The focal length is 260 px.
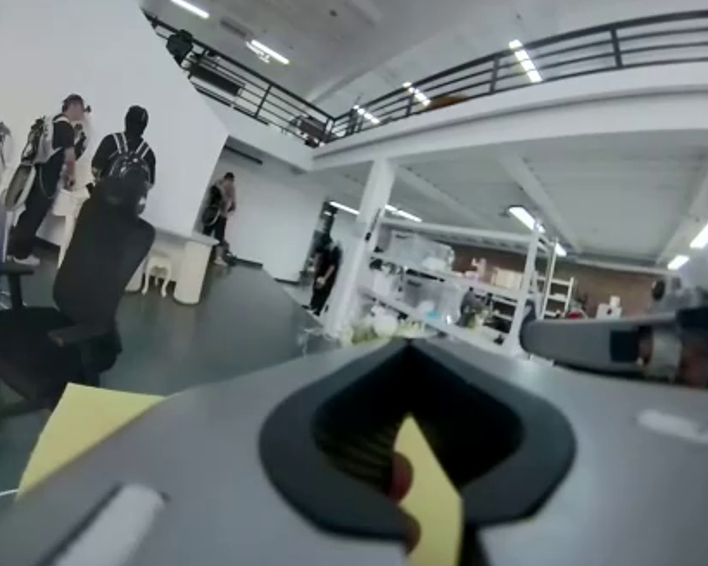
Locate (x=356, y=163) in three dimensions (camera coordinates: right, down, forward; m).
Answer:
(-0.001, -1.745, 3.542)

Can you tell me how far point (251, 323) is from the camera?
118.28 inches

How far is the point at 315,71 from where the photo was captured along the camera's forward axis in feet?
20.305

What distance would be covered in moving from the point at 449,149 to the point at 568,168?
1.505 metres

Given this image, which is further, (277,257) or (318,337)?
(277,257)

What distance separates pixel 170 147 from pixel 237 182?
2.677 metres

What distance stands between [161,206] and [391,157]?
2.774 m

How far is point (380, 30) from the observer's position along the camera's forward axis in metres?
3.871

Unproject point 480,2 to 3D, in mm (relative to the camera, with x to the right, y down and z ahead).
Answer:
(1769, -4108, 2091)

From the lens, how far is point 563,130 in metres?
1.257

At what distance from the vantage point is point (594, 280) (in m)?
4.810

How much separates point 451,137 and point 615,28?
195.6 centimetres

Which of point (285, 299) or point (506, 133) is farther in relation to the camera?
point (285, 299)

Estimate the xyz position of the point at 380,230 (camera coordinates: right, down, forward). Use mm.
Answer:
(333, -663, 3250)

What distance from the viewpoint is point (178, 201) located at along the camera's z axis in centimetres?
270.9

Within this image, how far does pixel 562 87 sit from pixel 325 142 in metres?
4.830

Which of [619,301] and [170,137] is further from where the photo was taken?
[619,301]

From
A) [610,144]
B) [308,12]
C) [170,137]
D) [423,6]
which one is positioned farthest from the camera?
[308,12]

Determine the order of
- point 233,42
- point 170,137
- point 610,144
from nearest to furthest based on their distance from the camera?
point 610,144
point 170,137
point 233,42

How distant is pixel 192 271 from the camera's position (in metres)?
2.716

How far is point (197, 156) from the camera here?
266.9 centimetres

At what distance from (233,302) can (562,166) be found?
4.369 meters

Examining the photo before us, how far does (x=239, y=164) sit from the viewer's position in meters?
4.912
